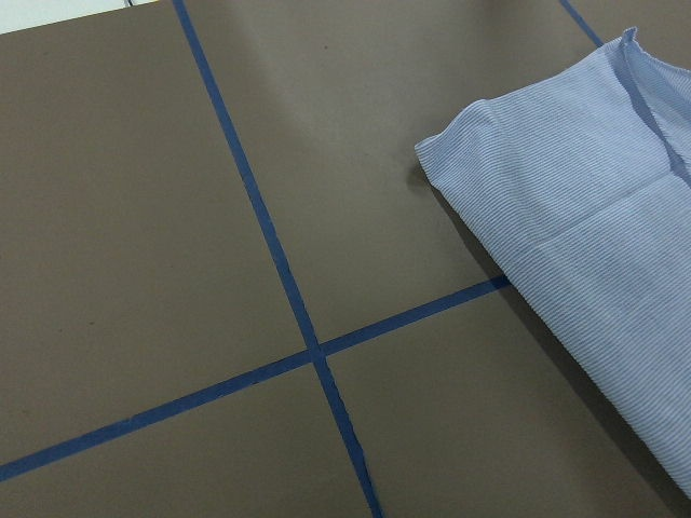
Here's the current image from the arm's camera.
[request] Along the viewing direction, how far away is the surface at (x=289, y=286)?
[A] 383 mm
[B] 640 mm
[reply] A
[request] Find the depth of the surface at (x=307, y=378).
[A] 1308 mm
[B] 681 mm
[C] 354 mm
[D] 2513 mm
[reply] C
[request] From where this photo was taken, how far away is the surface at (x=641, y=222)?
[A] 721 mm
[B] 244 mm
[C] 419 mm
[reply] C
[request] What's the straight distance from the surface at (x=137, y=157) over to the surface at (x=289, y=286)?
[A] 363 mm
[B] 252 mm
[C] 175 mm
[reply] C
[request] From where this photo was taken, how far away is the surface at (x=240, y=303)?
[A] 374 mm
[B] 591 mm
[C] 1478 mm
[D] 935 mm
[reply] A
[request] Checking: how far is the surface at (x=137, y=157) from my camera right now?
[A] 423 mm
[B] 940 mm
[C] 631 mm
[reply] A
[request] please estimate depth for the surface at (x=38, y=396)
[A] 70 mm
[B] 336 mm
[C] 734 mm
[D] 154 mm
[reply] B
